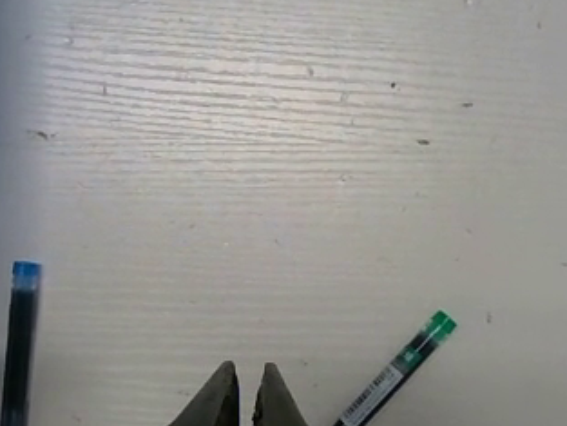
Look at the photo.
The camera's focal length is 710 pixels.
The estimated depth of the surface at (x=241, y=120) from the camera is 28.6cm.
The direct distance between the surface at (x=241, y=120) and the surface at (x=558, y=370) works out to 16.1cm.
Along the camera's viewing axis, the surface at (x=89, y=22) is 29.0cm out.
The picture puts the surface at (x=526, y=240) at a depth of 28.0cm.
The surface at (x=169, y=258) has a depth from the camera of 28.5cm.
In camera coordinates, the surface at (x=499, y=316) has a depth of 28.0cm.
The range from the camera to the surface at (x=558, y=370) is 27.8cm.
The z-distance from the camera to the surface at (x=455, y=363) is 27.9cm.
